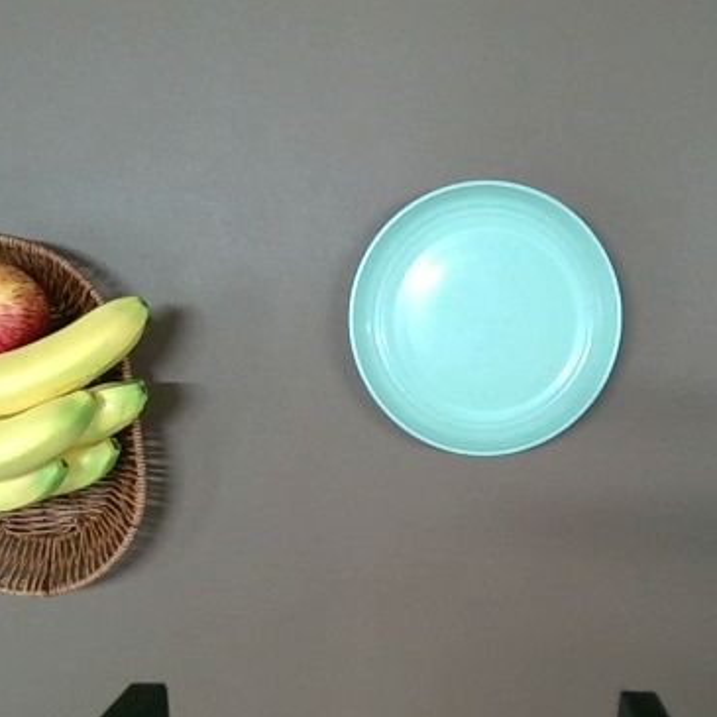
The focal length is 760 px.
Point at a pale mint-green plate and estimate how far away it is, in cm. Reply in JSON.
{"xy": [486, 319], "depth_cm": 57.4}
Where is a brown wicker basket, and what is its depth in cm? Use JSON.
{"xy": [24, 537], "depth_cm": 61.4}
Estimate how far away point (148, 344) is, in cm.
58.9
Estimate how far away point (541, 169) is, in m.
0.56
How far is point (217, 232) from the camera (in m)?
0.57
